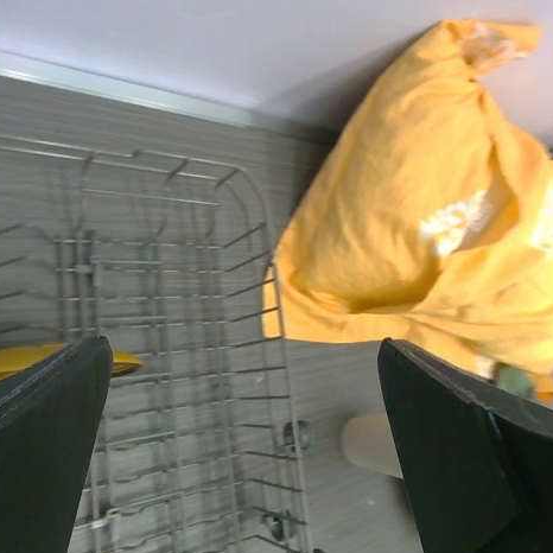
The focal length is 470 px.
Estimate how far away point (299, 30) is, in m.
0.511
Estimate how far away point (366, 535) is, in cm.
59.7
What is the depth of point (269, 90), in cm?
61.3
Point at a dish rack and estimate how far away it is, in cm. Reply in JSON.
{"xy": [17, 240], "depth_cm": 42.7}
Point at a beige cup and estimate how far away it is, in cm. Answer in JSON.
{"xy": [367, 442], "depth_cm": 56.2}
